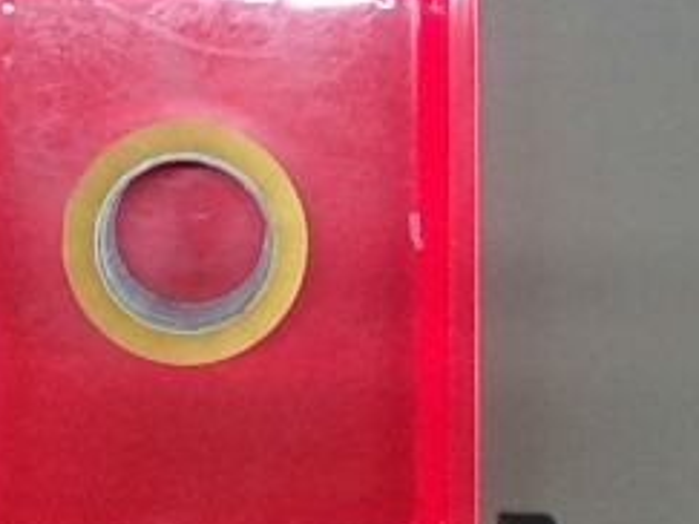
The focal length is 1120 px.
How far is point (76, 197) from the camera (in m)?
0.51
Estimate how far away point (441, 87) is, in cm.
54.1
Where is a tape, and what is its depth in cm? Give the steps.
Location: (159, 329)
Endpoints: (64, 243), (306, 243)
Size in pixels = 306 - 64 = 242 px
Actual size: about 11.0 cm
Depth = focal length * actual size / size in pixels = 1120 * 11.0 / 242 = 50.9 cm
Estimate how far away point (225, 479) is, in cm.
56.7
